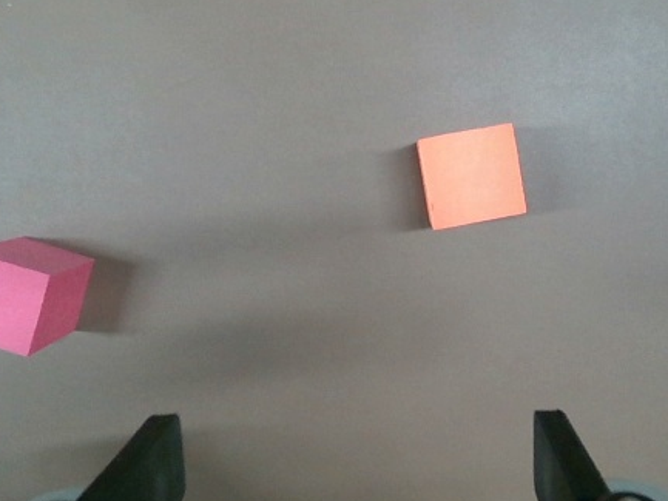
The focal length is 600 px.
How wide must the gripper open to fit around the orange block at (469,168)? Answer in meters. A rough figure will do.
0.06 meters wide.
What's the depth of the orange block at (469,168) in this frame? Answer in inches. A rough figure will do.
The camera is 15 inches from the orange block at (469,168).
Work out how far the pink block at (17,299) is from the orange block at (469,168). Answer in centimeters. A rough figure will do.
The distance is about 31 centimeters.
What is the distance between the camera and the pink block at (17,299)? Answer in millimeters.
Roughly 394 millimeters from the viewpoint.
